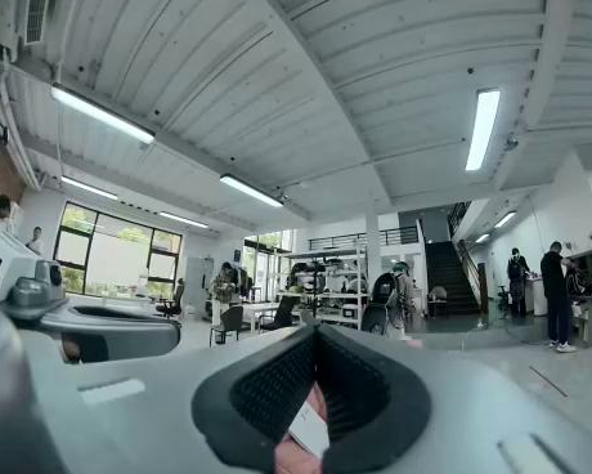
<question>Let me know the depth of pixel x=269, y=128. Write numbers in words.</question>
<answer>seven feet</answer>
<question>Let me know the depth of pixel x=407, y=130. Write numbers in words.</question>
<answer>six feet</answer>
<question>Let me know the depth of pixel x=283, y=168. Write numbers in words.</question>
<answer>nine feet</answer>
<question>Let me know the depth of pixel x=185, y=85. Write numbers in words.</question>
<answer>five feet</answer>
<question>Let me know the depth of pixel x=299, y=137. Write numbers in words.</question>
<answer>seven feet</answer>
